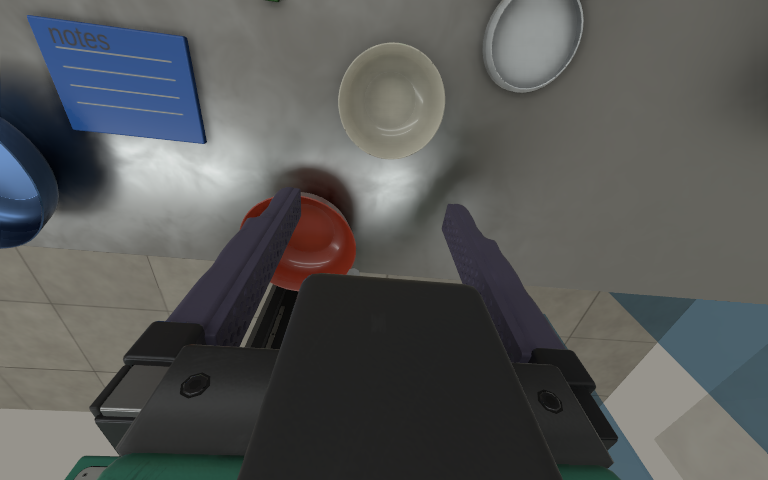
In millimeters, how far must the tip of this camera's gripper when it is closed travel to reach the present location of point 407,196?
252

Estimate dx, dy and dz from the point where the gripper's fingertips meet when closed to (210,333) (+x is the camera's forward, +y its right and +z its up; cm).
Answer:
(-9.2, -3.9, -4.1)

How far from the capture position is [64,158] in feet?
1.23

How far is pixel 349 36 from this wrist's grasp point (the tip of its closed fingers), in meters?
0.25

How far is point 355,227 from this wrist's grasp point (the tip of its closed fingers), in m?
0.27

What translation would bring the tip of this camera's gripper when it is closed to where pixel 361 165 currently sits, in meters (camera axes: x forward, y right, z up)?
(0.220, -0.024, 0.080)

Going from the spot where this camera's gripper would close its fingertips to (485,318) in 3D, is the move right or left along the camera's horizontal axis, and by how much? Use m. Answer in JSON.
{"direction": "right", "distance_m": 0.021}

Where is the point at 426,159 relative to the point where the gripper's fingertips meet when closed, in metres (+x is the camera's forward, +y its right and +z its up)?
(0.218, 0.061, 0.088)

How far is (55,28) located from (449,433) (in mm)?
490

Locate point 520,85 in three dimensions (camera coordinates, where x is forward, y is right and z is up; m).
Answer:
(0.340, 0.157, 0.177)

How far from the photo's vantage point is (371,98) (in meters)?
0.34

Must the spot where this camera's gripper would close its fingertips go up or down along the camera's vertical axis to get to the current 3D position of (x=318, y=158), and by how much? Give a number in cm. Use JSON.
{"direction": "up", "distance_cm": 8.8}

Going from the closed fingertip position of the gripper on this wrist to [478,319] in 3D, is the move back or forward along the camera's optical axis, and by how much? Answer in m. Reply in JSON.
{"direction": "back", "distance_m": 0.123}

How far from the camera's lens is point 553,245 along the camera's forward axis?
462 millimetres

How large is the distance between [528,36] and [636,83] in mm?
147

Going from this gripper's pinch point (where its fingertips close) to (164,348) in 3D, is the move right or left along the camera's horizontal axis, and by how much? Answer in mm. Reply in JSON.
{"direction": "left", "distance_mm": 44}

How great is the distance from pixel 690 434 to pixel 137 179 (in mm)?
3712

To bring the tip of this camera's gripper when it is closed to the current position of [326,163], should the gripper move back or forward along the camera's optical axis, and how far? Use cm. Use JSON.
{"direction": "forward", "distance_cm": 21.8}

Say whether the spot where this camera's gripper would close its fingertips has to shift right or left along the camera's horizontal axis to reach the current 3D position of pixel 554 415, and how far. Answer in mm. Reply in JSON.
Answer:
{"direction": "right", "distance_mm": 38}

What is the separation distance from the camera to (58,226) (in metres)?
0.42
